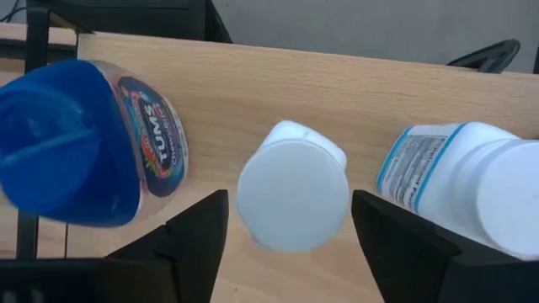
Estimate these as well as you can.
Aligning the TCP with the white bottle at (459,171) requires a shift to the right.
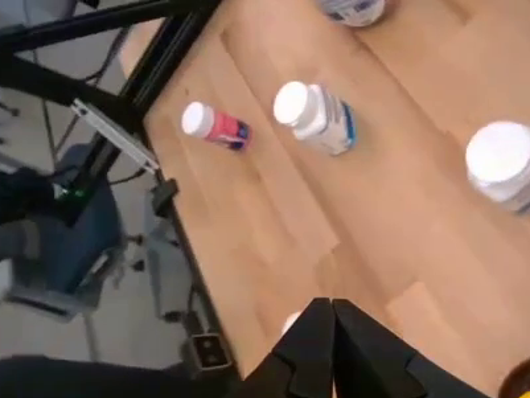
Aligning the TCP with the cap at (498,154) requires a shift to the right.
